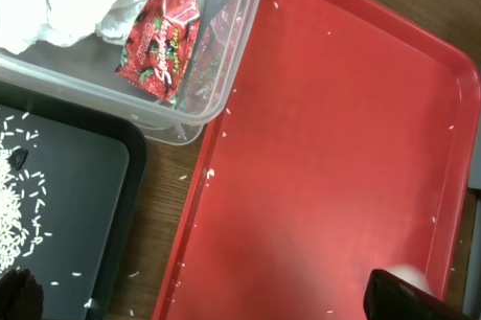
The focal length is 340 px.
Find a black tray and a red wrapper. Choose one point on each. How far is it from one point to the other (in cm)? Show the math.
Black tray: pixel (90, 154), depth ≈ 26.7 cm
Red wrapper: pixel (164, 31), depth ≈ 27.2 cm
Offset in the image plane ≈ 11.4 cm
Depth offset = 27.2 - 26.7 = 0.5 cm
Distance = √(offset in the image plane² + depth offset²) = √(11.4² + 0.5²) = 11.4 cm
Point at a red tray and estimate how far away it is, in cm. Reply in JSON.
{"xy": [326, 203], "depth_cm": 33.0}
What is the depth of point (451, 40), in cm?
39.2
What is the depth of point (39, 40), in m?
0.239
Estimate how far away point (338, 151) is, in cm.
33.6
